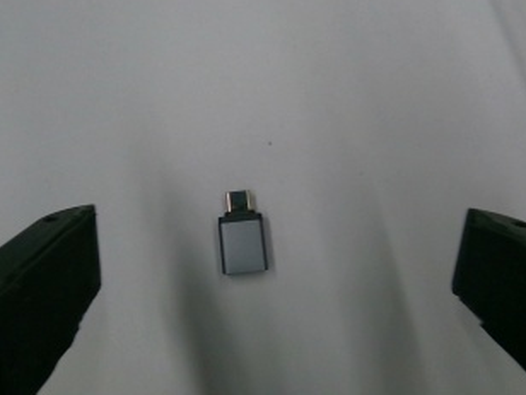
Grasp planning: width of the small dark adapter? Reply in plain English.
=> Best guess: 1.4 cm.
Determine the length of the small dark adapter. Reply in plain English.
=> It comes to about 2.6 cm.
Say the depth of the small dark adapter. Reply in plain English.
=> I'd estimate 12.0 cm.
